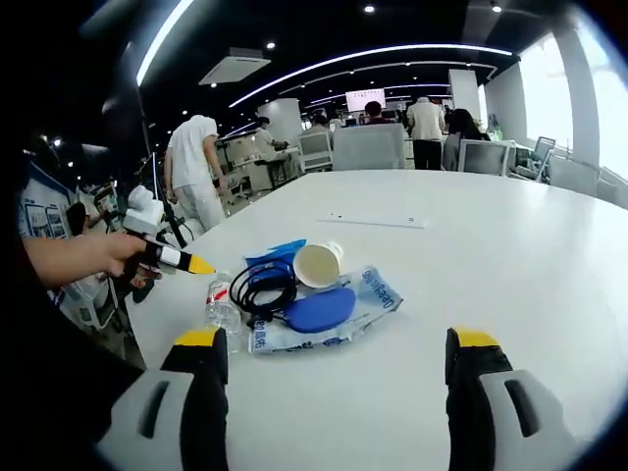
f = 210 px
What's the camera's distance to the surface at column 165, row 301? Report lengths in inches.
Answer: Approx. 15.0 inches
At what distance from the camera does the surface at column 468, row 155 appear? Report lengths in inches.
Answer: Approx. 45.1 inches
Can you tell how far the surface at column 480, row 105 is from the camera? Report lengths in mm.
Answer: Approx. 3103 millimetres
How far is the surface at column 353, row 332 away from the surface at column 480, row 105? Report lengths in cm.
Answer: Approx. 550.7 centimetres
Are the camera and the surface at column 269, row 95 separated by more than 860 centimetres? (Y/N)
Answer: N
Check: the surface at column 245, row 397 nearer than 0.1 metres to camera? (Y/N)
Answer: N
